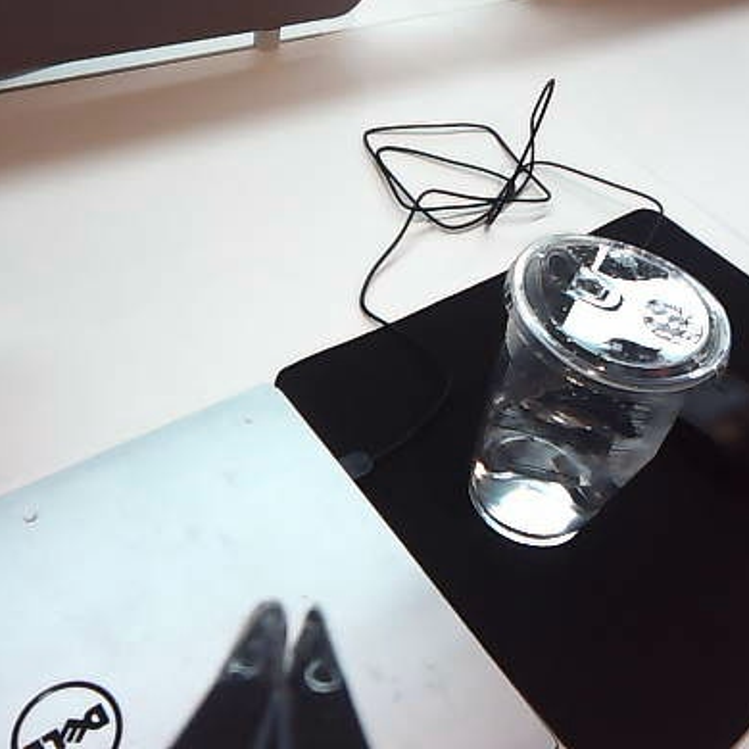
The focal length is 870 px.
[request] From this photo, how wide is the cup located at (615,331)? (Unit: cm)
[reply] About 7.9 centimetres
